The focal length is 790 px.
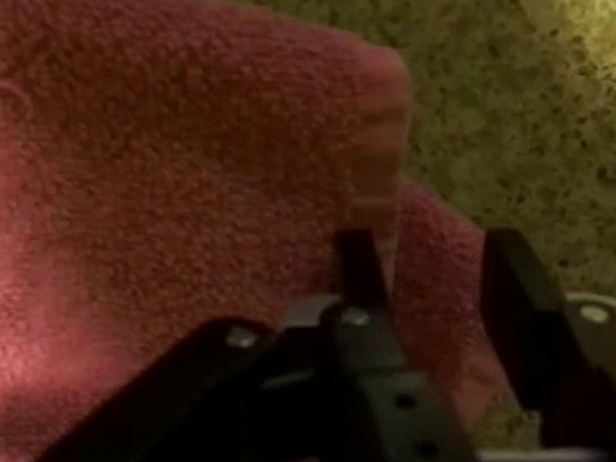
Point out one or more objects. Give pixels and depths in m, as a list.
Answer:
- pink towel [99, 199]: 0.157 m

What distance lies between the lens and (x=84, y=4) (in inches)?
5.93

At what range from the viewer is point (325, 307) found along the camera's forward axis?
0.446ft

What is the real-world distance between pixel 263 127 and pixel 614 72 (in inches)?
4.55

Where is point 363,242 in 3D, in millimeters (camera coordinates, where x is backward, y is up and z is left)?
(-159, -2, -11)

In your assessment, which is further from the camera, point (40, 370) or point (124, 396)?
point (40, 370)

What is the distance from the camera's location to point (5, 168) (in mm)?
154

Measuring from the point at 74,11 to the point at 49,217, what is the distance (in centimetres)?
4.1

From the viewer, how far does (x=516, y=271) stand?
15.4 cm

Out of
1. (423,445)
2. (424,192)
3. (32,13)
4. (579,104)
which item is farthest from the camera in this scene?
(579,104)

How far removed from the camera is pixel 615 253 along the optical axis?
224 mm

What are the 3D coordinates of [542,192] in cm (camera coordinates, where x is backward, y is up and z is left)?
(-21.8, 1.1, -6.5)

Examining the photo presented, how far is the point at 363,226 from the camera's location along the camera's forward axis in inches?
6.36

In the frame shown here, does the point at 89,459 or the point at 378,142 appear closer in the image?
the point at 89,459

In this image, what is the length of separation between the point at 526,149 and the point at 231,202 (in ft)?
0.311

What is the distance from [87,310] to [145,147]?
3.5cm

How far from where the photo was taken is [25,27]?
0.150 metres

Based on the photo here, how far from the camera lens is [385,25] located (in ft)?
0.668
